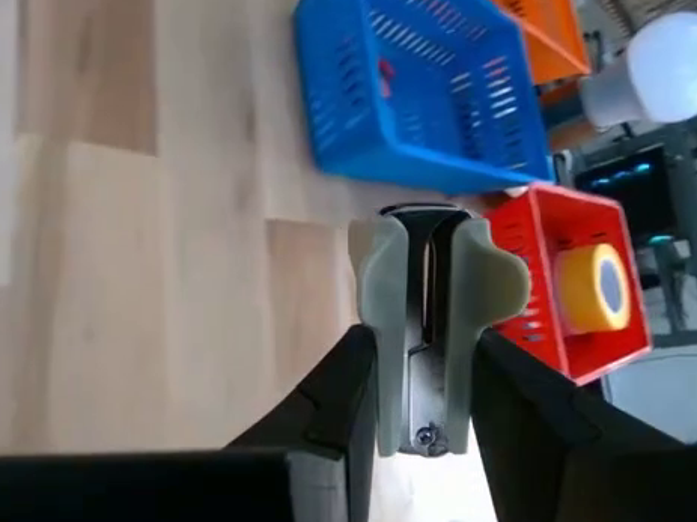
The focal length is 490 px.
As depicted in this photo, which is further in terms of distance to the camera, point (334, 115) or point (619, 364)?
point (619, 364)

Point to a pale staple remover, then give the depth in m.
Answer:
[420,315], 0.097 m

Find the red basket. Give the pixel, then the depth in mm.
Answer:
(569,297), 315 mm

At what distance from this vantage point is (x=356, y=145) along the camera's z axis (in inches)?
8.24

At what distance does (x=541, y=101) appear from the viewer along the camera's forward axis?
311mm

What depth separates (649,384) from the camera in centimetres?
272.1

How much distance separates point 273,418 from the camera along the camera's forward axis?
6.7 centimetres

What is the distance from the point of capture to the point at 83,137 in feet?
0.553

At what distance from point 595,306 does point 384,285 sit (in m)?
0.263

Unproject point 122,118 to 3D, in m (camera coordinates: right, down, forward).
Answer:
(-0.081, -0.051, 0.179)

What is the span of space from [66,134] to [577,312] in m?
0.297

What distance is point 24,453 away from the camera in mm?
139

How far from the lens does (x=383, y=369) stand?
9.6 centimetres

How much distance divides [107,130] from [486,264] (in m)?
0.146

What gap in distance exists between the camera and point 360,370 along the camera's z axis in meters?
0.081

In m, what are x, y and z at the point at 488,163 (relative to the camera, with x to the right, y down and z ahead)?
(0.090, -0.063, 0.305)

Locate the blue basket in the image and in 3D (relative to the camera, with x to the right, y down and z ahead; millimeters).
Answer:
(408, 88), at (38, -108, 300)

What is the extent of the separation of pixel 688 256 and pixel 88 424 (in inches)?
131.22

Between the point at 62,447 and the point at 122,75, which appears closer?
the point at 62,447

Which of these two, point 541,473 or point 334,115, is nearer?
point 541,473
